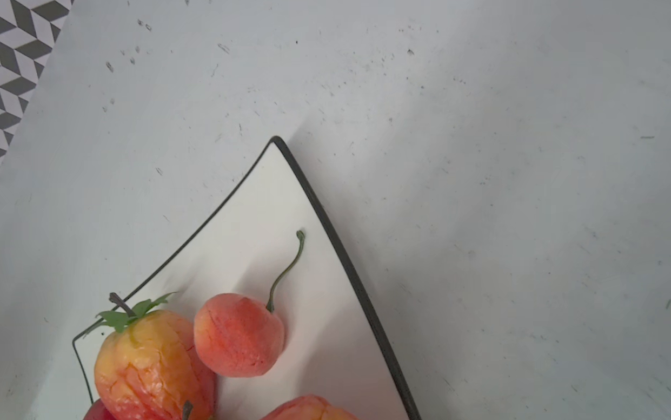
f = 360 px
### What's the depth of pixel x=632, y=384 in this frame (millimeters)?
Roughly 116 millimetres.

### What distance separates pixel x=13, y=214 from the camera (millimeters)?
Roughly 379 millimetres.

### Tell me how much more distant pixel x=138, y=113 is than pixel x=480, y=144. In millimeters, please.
Roughly 142 millimetres.

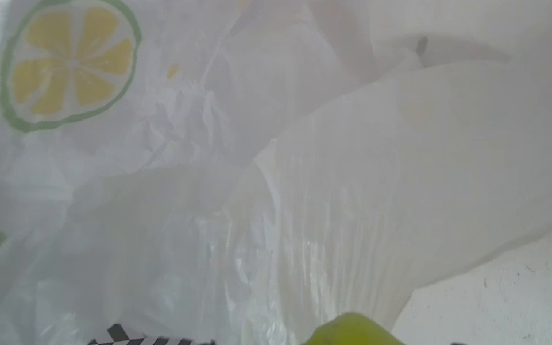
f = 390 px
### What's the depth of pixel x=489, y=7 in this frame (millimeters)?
Roughly 205 millimetres.

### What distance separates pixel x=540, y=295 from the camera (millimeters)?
Roughly 186 millimetres.

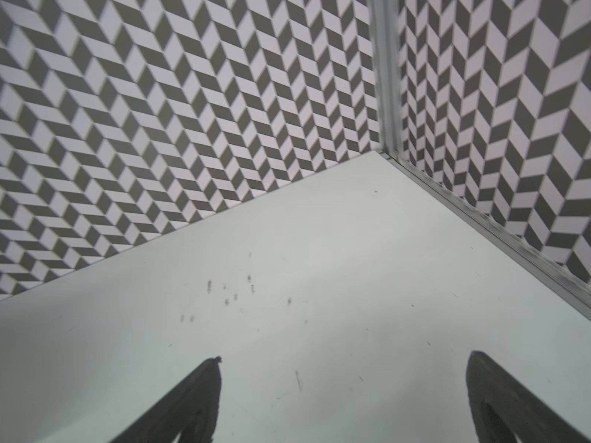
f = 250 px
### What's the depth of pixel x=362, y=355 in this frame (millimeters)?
Roughly 207 millimetres.

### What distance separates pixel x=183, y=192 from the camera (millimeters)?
Roughly 473 millimetres.

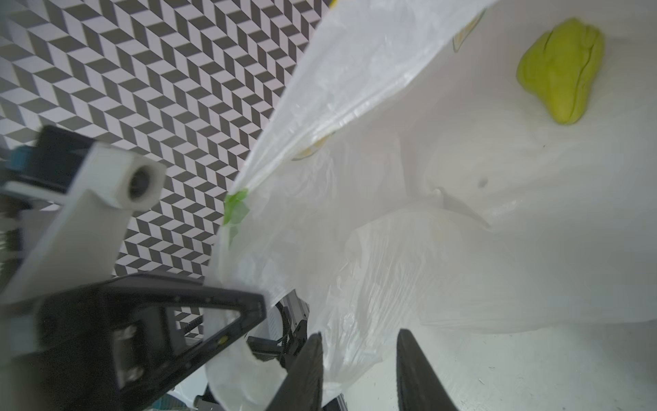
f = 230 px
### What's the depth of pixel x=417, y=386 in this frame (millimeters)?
Roughly 59 millimetres.

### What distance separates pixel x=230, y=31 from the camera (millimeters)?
Roughly 427 millimetres.

